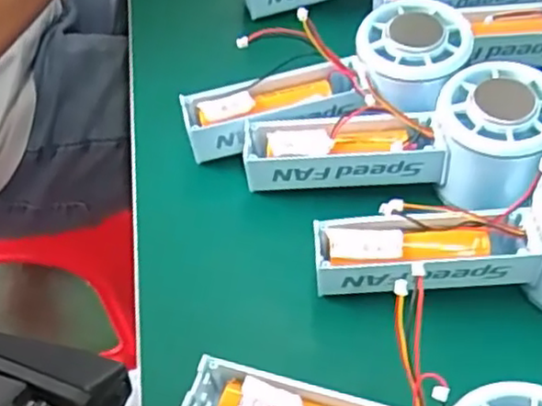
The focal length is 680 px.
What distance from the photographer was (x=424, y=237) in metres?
0.310

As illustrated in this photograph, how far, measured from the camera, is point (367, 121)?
0.344 meters

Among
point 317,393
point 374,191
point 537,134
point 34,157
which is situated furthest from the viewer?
point 34,157

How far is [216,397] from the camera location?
284 millimetres

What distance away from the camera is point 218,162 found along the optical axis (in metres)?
0.369

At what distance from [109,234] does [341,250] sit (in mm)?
524

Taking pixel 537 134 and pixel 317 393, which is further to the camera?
pixel 537 134

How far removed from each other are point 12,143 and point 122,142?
0.103 metres

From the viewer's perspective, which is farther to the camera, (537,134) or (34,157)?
(34,157)

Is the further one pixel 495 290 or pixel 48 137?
pixel 48 137

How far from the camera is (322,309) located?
12.69 inches

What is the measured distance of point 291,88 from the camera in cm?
36.3

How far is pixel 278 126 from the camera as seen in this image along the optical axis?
348 millimetres

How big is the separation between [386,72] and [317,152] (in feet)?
0.173

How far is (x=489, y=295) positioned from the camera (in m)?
0.318

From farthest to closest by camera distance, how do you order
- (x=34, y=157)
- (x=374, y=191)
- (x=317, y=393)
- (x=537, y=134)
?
(x=34, y=157), (x=374, y=191), (x=537, y=134), (x=317, y=393)

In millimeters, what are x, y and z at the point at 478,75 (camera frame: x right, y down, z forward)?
(99, -61, 329)

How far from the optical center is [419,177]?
1.127 feet

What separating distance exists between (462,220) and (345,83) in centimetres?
9.6

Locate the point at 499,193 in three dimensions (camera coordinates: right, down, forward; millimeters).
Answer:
(113, -5, 338)

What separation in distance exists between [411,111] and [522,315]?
0.115 m

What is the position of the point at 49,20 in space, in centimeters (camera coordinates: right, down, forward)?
(-22.0, -18.0, 68.3)

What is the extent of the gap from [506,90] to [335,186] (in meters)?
0.094
